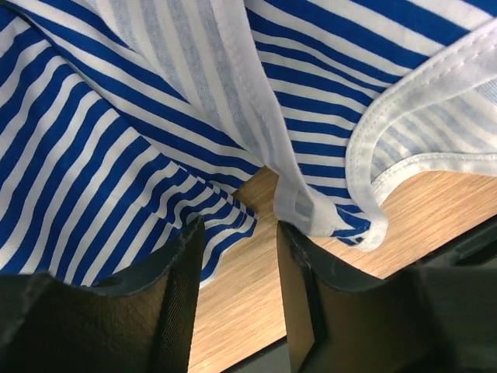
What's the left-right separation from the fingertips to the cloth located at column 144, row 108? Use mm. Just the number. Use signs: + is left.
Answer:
39
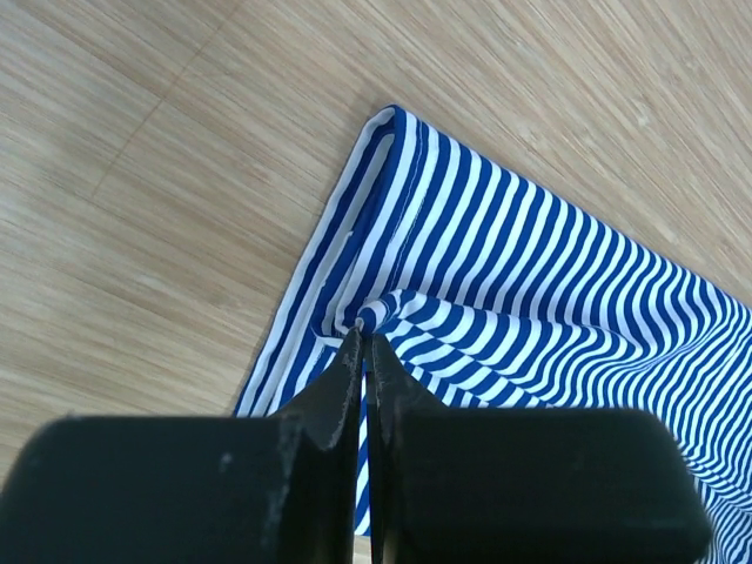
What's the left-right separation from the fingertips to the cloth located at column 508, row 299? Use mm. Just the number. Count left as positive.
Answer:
-61
